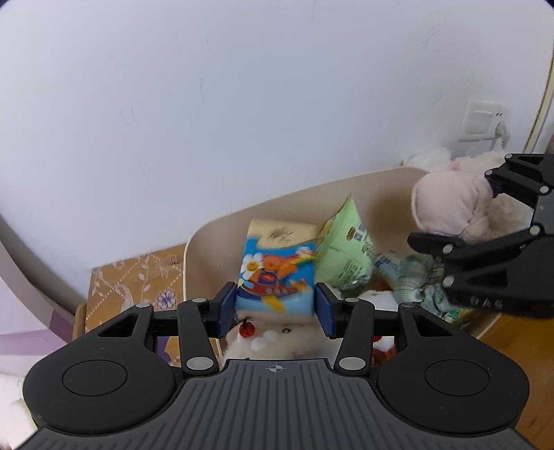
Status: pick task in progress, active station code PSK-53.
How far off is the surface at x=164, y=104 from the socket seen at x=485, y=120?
0.55 metres

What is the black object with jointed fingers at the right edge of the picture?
A robotic hand

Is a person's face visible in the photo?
No, no person's face is visible in the photo.

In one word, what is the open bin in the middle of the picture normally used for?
Storage

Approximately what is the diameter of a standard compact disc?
A standard compact disc is approximately 12 centimetres in diameter.

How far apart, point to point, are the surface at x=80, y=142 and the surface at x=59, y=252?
0.22 metres

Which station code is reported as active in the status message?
PSK-53

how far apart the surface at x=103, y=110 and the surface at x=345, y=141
0.31 metres

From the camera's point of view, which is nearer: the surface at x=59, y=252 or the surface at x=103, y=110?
The surface at x=103, y=110

